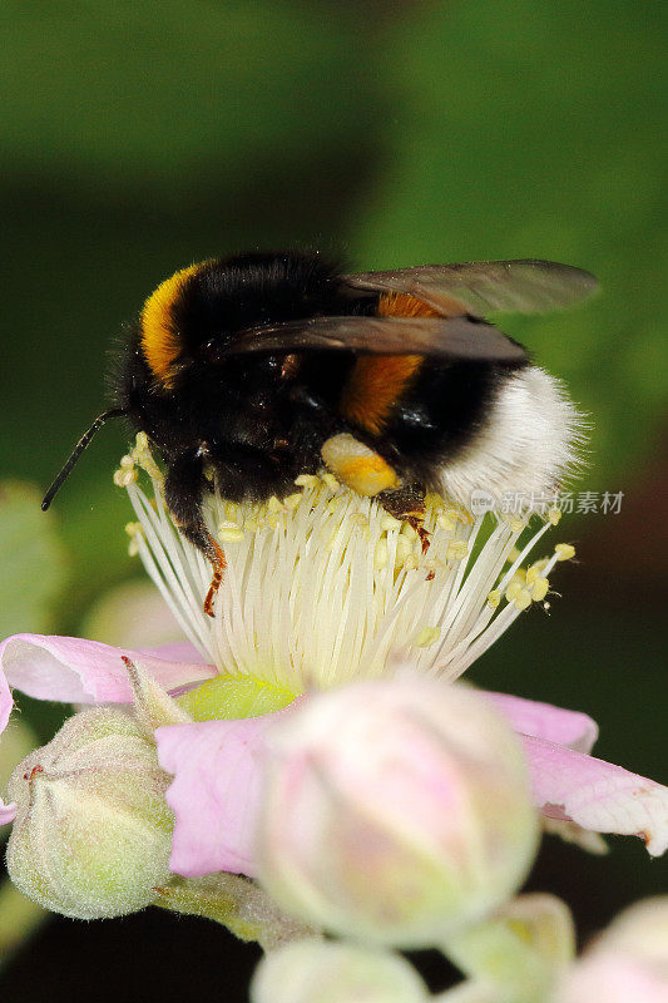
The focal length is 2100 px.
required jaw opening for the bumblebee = 0.7 centimeters
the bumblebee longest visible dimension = 1.5 centimeters
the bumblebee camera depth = 6.8 centimeters
